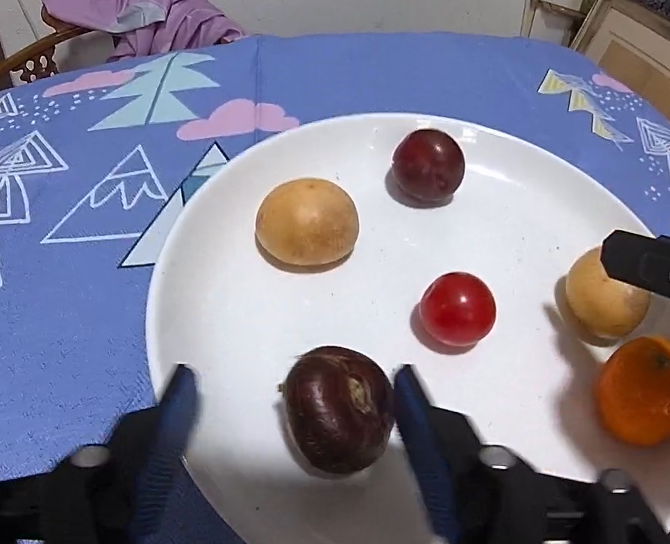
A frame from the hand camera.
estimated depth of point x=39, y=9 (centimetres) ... 82.1
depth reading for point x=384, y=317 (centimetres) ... 18.4
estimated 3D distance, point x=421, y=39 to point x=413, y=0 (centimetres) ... 88.8
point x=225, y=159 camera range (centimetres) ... 26.0
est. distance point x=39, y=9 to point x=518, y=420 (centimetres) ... 137.8
